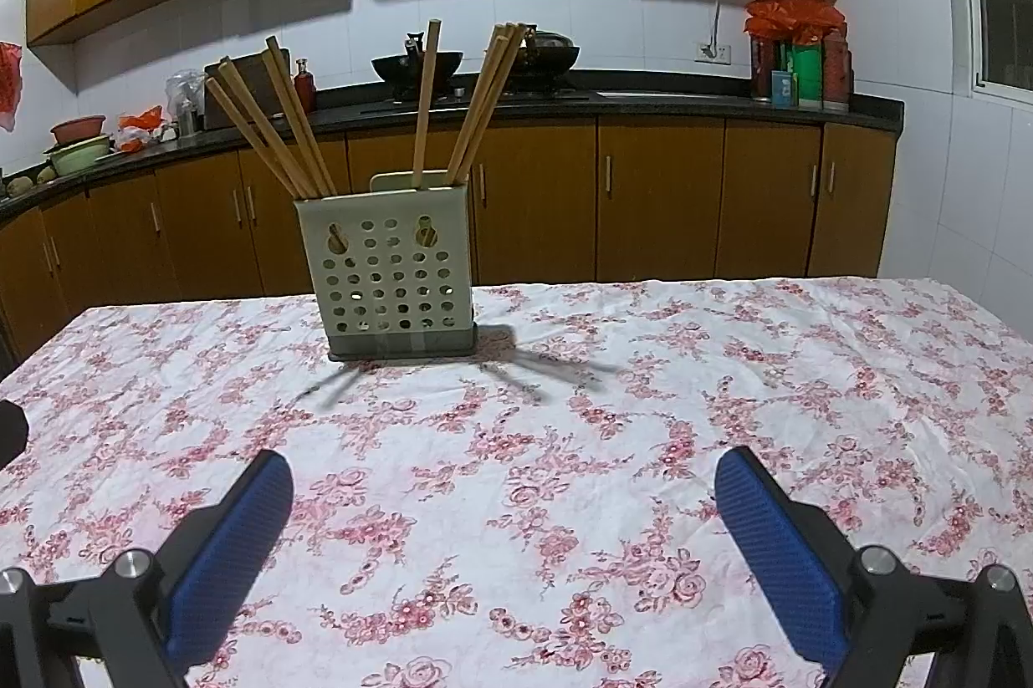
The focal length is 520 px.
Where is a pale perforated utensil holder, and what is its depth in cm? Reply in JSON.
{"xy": [390, 252], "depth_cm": 38.3}
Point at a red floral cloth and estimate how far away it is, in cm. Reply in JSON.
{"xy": [506, 629], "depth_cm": 20.2}
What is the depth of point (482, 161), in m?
1.48
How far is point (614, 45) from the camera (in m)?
1.81
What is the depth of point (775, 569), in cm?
7.9
